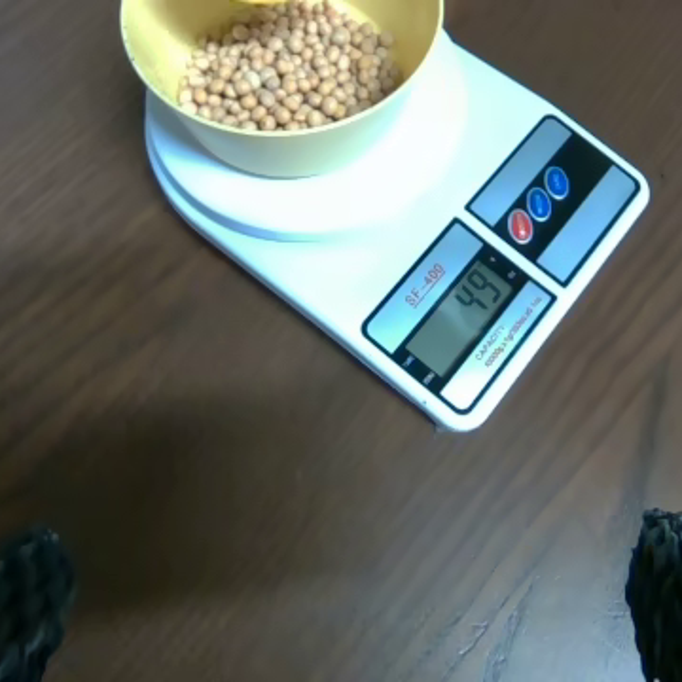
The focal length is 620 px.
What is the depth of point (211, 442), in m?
0.25
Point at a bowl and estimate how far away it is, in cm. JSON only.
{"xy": [305, 148], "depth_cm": 21.9}
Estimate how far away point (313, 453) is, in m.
0.25
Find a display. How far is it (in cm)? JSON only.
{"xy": [478, 294], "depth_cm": 25.6}
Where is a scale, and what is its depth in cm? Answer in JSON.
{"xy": [436, 247], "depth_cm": 26.0}
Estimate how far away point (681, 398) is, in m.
0.26
